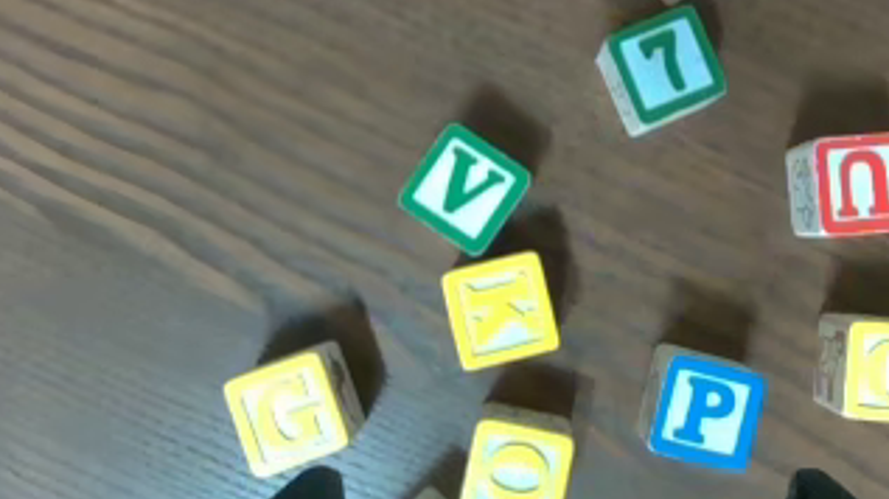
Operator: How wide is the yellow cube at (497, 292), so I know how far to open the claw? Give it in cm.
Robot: 3.0 cm
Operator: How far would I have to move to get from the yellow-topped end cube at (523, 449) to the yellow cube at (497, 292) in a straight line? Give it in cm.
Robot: 4.7 cm
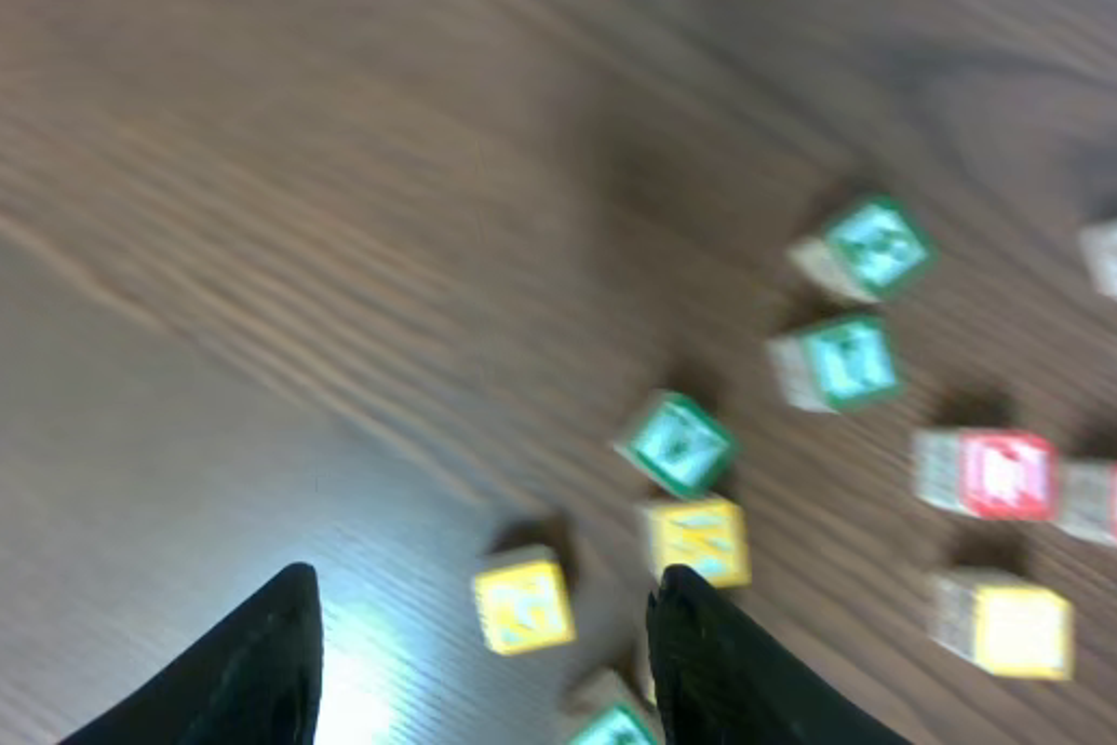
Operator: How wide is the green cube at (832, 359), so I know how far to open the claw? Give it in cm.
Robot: 4.3 cm
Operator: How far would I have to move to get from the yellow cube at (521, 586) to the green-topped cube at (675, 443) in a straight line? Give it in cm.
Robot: 7.9 cm
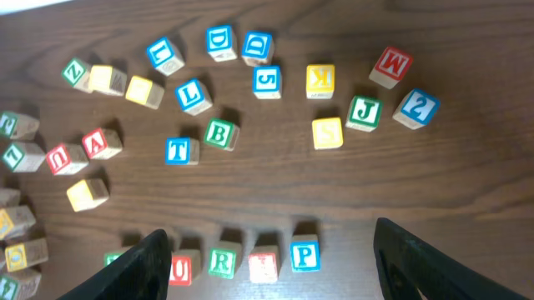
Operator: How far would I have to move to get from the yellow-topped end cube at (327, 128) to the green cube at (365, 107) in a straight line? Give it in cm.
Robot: 4.6 cm
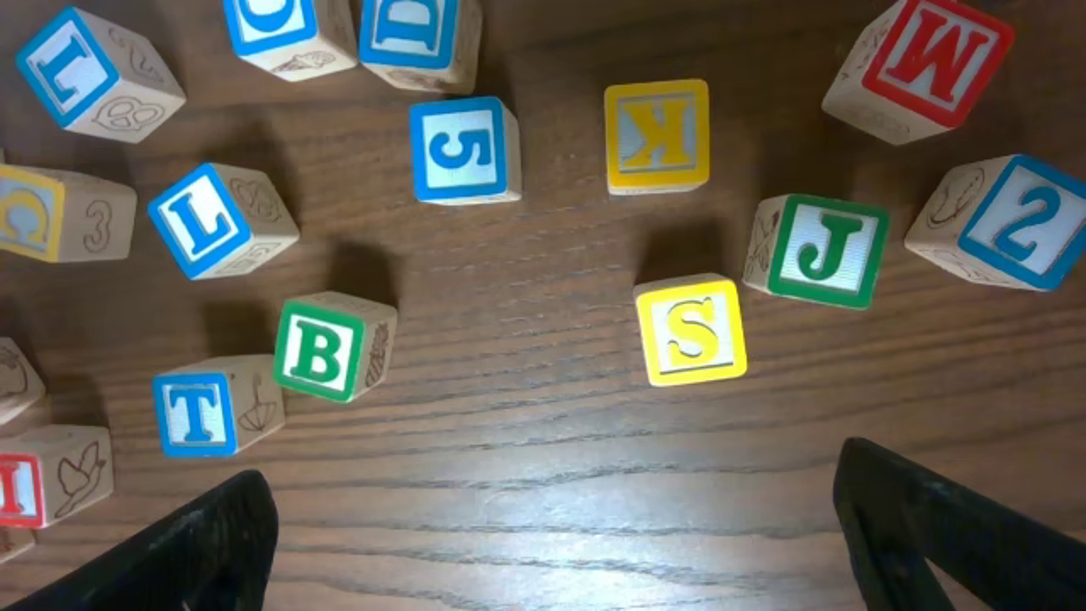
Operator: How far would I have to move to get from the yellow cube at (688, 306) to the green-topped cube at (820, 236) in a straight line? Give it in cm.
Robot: 4.3 cm
